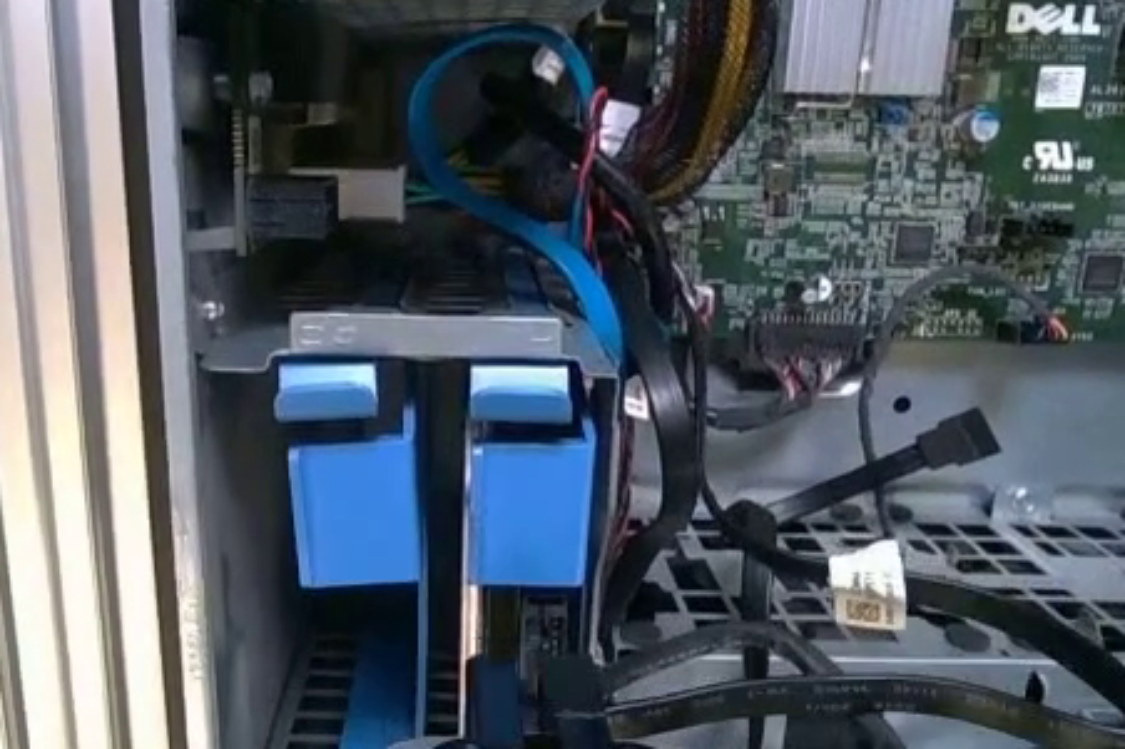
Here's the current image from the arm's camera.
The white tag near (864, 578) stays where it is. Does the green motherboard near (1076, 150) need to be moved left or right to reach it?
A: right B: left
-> B: left
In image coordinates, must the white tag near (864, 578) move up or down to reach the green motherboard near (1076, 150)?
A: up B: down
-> A: up
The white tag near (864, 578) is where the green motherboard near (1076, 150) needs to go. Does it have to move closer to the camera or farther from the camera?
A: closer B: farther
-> A: closer
